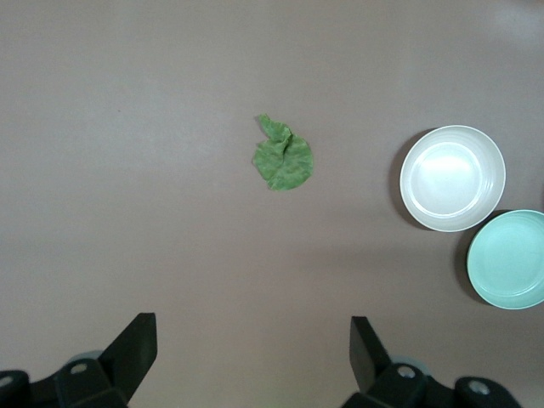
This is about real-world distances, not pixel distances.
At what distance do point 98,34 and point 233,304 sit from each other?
0.564 meters

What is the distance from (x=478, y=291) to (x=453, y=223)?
0.146m

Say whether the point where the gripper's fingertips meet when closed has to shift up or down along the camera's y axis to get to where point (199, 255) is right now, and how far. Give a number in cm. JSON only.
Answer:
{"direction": "down", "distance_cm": 3.1}

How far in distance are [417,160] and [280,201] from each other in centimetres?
26.9

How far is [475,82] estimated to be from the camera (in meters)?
0.610

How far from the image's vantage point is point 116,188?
62.6 cm

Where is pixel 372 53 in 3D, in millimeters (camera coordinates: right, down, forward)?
(180, -283, 602)

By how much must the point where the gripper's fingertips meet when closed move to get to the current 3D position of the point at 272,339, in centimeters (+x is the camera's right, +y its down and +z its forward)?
(0.6, 20.6, 50.5)

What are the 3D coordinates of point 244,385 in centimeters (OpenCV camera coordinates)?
(-6.3, 37.0, 68.1)

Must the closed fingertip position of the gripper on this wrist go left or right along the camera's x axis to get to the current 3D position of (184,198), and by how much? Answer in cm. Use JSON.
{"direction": "left", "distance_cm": 16.3}

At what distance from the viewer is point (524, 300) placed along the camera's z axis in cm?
65.3

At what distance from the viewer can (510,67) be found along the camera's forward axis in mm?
608

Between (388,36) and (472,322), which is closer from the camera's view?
(388,36)

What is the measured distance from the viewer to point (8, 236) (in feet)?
2.081

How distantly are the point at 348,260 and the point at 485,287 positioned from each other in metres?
0.280

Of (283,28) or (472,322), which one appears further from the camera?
(472,322)

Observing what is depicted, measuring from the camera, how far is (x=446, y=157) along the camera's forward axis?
617mm

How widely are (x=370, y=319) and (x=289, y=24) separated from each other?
58.8 cm

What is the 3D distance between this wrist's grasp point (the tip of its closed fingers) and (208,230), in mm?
490

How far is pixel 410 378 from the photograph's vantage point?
101 mm

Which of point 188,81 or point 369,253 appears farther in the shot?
point 369,253

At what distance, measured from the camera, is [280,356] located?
674 millimetres

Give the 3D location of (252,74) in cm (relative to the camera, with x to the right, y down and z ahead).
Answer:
(-4.0, -24.5, 60.4)

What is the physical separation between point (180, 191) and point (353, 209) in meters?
0.333

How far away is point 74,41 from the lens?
592 mm
